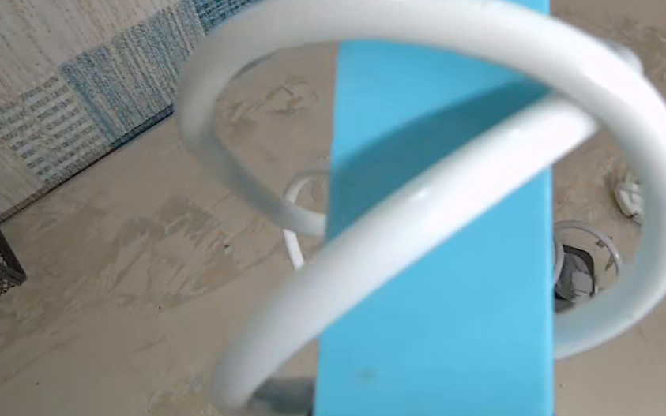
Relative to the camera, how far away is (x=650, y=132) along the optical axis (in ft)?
0.194

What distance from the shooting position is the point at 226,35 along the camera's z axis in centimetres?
7.6

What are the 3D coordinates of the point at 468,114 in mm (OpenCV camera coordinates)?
(19, -12, 70)

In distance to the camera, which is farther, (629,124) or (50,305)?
(50,305)

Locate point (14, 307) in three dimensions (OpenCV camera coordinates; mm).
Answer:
(-259, 71, 523)

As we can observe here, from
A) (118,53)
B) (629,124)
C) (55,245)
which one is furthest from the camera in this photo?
(55,245)

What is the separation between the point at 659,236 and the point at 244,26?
0.210 ft

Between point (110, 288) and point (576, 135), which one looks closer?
point (576, 135)

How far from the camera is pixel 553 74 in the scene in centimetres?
5.9

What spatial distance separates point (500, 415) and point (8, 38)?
18.62 inches

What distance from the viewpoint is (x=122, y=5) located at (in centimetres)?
47.5

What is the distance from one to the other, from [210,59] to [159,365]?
450 mm

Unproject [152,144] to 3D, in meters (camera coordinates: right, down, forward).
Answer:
(-0.175, -0.065, 0.574)

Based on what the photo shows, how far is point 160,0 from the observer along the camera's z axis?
0.495 m

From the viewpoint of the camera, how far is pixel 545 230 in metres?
0.068

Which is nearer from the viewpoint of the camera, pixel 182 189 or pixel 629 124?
pixel 629 124

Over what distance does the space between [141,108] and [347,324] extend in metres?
0.541

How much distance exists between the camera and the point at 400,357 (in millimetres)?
70

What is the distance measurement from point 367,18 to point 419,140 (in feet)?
0.056

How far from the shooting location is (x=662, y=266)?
0.236 feet

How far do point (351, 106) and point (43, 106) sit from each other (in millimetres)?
490

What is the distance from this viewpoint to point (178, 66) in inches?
22.12

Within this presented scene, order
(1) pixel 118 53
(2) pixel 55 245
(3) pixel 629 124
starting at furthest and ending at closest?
(2) pixel 55 245 > (1) pixel 118 53 > (3) pixel 629 124
